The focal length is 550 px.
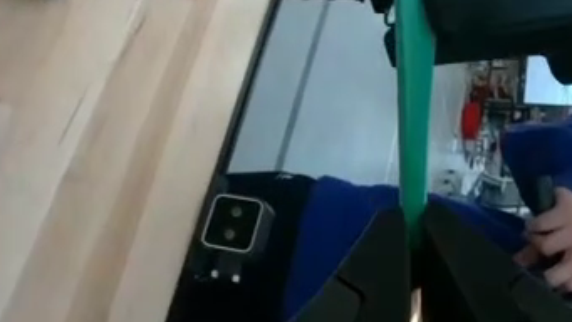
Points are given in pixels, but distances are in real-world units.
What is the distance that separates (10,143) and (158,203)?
0.418 feet

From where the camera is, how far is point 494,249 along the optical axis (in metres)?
0.081

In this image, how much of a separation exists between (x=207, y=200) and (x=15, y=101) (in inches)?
7.41

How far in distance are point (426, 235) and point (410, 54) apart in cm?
3.1

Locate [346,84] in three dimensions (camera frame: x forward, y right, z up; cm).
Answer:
(299.1, 34.2, 42.5)

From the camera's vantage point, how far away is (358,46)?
10.143ft

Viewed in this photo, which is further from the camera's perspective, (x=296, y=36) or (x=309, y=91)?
(x=309, y=91)

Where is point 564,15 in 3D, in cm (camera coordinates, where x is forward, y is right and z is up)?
(8.9, 4.9, 2.5)

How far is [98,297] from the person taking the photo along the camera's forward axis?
363mm

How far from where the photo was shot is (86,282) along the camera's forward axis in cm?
35.2

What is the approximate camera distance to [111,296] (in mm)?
373

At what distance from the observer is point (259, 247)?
1.429 feet

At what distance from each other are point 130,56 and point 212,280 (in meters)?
0.190

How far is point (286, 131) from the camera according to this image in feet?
7.853

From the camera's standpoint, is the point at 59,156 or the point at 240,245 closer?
the point at 59,156

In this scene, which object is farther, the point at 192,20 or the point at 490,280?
the point at 192,20

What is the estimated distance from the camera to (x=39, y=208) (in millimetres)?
315
